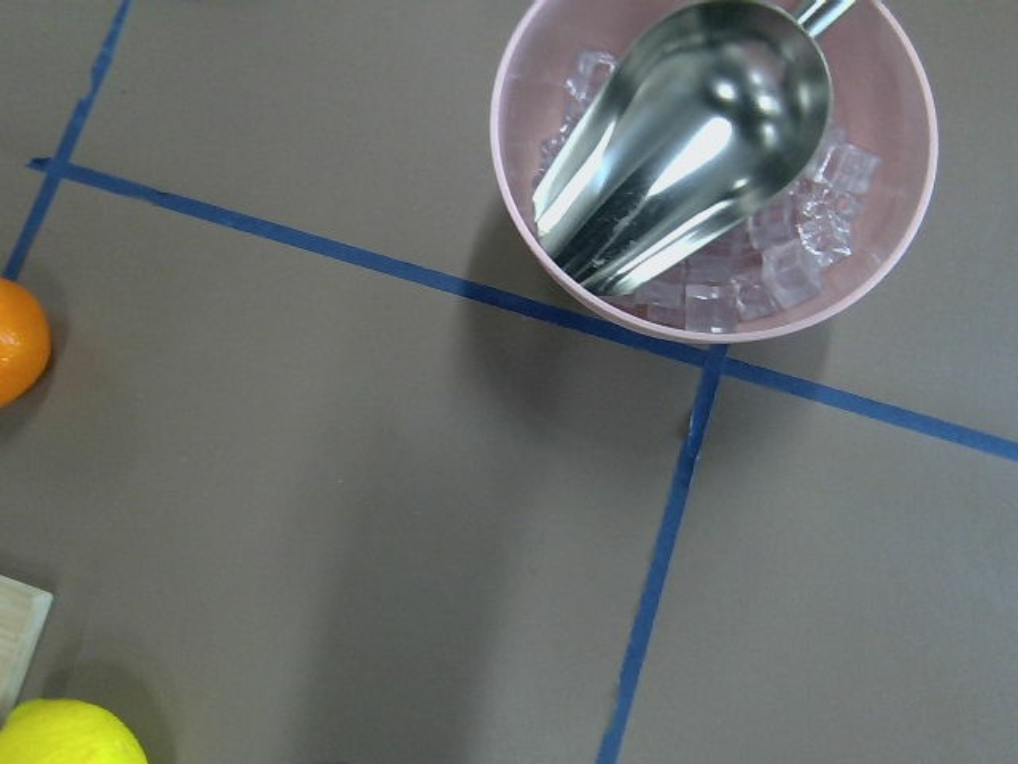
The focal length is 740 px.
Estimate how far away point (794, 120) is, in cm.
33.8
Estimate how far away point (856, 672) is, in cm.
38.6
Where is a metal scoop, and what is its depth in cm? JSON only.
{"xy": [708, 118], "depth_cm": 34.9}
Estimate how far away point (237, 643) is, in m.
0.397
